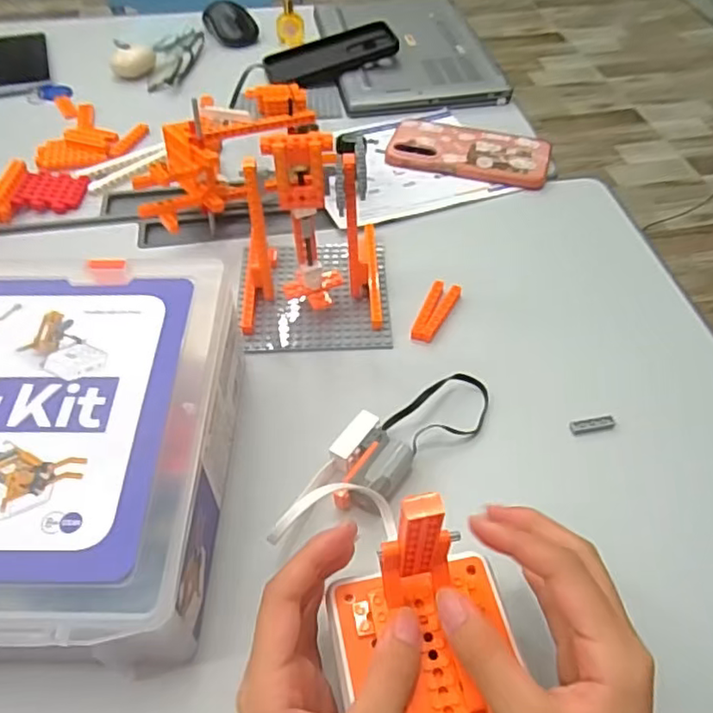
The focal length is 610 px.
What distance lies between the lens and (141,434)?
32.7 cm

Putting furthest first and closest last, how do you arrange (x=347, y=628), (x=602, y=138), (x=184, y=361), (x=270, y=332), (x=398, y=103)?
(x=602, y=138), (x=398, y=103), (x=270, y=332), (x=184, y=361), (x=347, y=628)

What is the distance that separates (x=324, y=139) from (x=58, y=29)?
67.4cm

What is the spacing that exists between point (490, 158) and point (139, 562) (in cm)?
52.7

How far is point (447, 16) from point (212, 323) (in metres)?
0.675

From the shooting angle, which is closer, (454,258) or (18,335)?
(18,335)

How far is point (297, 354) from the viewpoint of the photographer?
482 millimetres

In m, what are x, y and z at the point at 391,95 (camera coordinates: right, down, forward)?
(0.041, -0.301, 0.721)

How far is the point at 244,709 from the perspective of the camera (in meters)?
0.246

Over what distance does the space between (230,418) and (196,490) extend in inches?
3.69

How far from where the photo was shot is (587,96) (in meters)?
1.986

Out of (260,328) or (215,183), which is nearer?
(260,328)

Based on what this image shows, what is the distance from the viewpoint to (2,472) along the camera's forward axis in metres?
0.308

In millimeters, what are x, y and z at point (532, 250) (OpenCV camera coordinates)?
(164, -98, 571)

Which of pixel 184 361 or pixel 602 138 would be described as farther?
pixel 602 138

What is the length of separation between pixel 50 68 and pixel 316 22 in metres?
0.353

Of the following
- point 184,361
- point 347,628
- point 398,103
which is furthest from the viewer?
point 398,103

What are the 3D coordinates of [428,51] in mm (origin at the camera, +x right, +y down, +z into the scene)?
(90, -382, 784)

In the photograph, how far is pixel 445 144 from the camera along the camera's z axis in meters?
0.658

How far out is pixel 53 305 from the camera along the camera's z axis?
1.257ft

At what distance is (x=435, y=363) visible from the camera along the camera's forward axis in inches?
18.91

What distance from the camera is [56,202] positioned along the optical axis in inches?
23.35

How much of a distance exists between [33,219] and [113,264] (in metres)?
0.242
